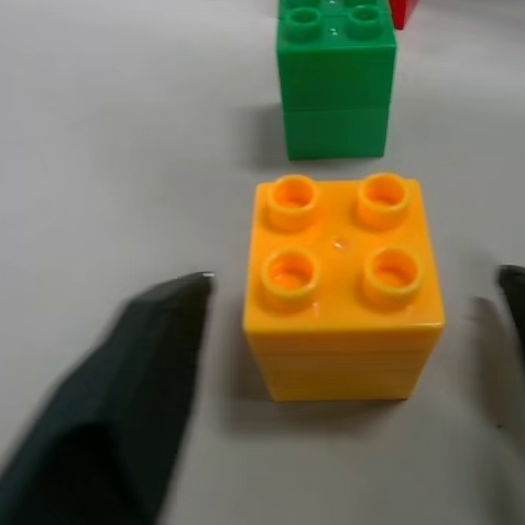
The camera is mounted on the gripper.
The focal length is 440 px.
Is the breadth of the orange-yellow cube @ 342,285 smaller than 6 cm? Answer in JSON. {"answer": true}
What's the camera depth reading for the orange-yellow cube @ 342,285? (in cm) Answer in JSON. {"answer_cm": 7.8}
